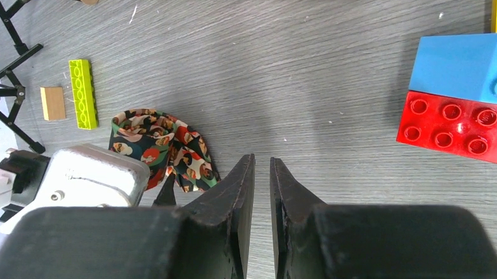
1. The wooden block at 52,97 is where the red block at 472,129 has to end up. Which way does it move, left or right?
left
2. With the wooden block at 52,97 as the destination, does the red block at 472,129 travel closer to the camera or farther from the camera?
farther
